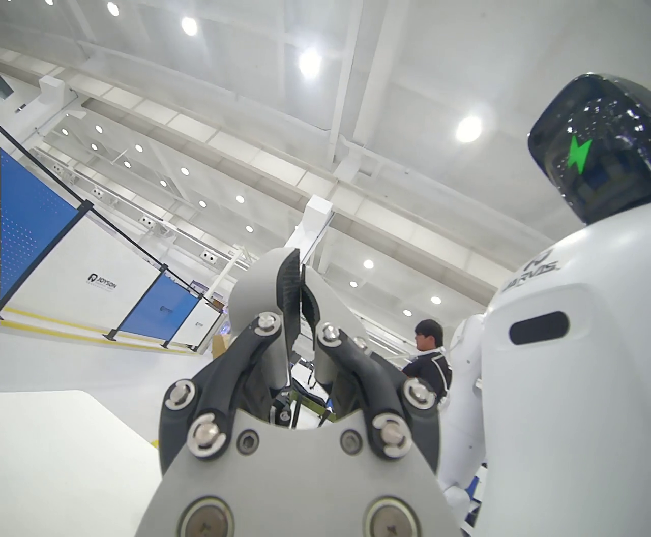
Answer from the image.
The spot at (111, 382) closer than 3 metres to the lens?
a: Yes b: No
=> a
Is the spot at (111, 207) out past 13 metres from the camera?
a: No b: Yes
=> a
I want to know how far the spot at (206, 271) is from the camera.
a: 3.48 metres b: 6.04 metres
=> b
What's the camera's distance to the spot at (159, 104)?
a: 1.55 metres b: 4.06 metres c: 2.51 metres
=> b
